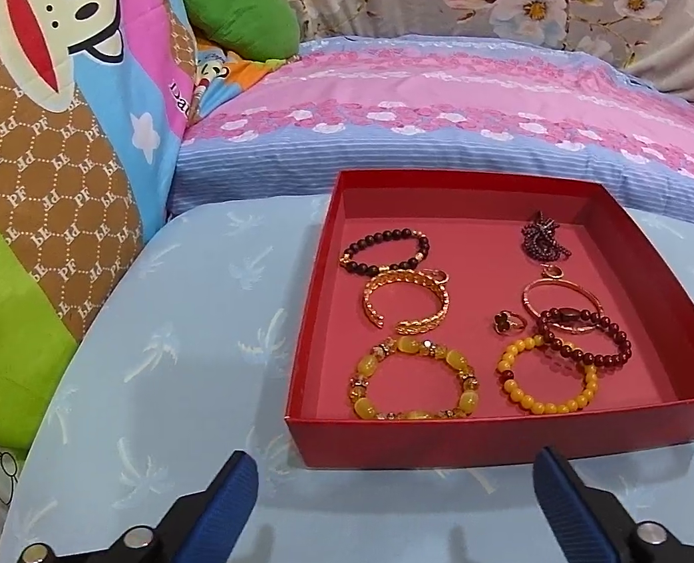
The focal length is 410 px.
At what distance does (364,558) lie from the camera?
0.507 ft

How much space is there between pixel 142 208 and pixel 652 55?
1.310m

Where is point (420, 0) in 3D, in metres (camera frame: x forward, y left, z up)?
(0.927, -0.173, 0.787)

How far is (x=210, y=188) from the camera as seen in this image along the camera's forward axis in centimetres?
47.1

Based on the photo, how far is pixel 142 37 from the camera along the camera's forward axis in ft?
1.303

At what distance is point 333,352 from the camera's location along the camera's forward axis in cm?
25.0

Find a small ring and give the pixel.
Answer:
(509,322)

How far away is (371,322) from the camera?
0.873ft

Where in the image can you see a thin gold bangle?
(562, 300)

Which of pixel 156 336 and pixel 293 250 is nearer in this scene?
pixel 156 336

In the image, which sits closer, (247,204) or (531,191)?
(531,191)

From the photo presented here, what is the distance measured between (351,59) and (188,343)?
0.781 metres

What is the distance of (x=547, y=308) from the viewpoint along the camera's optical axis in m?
0.266

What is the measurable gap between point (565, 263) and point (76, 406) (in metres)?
0.392

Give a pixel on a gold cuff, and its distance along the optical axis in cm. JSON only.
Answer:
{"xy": [407, 302], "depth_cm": 28.0}

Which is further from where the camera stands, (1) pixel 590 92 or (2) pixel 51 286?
(1) pixel 590 92

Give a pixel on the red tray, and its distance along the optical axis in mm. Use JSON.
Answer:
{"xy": [499, 437], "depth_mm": 160}

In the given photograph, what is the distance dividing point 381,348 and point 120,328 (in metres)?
0.207

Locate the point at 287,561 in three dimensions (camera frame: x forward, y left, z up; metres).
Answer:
(0.156, 0.032, -0.127)

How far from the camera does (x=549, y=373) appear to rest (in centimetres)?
22.2

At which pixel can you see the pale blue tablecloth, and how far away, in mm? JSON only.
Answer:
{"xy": [179, 347], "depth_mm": 268}

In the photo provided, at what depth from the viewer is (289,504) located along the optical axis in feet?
0.587

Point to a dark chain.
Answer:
(545, 240)
